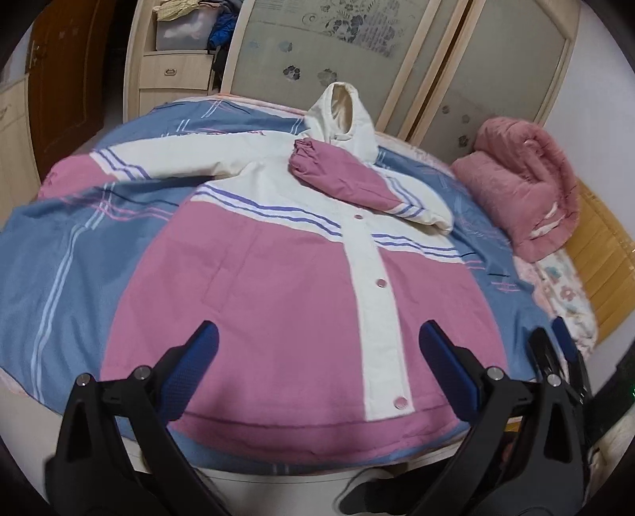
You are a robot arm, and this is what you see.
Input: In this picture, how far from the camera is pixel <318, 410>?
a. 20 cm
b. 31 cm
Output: a.
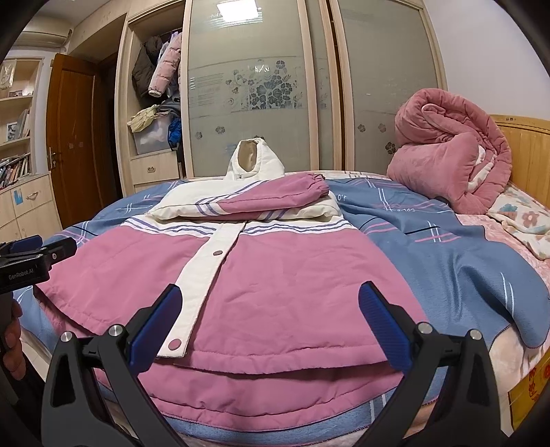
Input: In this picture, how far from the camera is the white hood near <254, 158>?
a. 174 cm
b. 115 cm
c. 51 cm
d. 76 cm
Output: d.
